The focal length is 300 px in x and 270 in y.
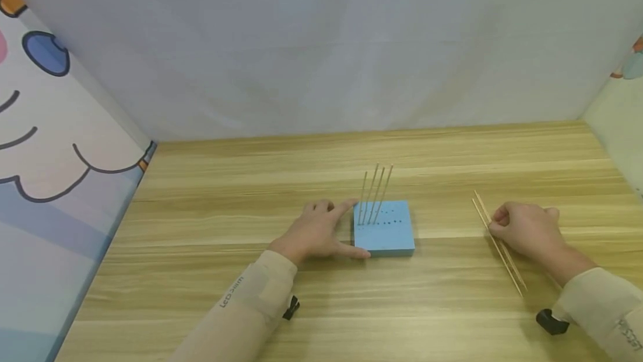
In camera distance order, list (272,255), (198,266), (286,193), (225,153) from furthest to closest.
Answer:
(225,153), (286,193), (198,266), (272,255)

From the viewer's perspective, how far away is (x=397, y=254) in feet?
1.605

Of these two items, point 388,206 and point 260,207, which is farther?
point 260,207

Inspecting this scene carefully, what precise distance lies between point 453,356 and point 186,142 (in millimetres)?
725

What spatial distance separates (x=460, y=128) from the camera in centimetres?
64.8

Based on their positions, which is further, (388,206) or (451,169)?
(451,169)

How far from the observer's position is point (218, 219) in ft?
1.991

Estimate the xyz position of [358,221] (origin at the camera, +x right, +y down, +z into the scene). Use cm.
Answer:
(6.5, 7.9, 52.1)

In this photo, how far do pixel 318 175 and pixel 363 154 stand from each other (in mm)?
113

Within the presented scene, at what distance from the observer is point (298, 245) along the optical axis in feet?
1.393

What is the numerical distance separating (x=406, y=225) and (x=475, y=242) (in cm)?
13.4

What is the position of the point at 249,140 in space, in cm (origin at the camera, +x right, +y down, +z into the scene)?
(-17.0, -10.6, 71.8)

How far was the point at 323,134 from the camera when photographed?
0.704 metres

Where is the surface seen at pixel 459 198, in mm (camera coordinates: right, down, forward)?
(268, 38, 562)

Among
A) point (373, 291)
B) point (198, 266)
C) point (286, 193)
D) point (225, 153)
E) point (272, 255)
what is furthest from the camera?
point (225, 153)

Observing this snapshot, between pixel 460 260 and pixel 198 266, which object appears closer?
pixel 460 260

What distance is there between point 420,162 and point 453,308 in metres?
0.309

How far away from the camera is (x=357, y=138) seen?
684 mm

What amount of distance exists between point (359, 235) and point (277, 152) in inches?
11.78

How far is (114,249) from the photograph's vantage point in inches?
23.36

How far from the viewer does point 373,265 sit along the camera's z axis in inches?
20.30

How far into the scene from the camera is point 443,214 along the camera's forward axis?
1.791 feet

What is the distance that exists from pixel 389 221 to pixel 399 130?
0.273m
